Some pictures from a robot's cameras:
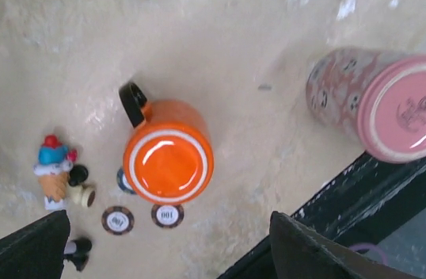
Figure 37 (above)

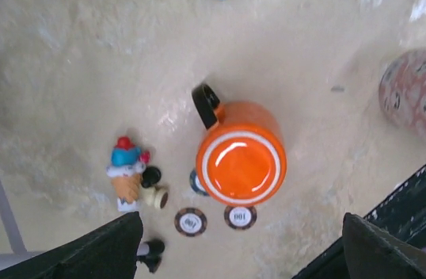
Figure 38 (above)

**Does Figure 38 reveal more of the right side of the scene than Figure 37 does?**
no

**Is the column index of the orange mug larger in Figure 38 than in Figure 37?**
yes

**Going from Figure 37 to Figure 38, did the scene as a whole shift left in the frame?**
no

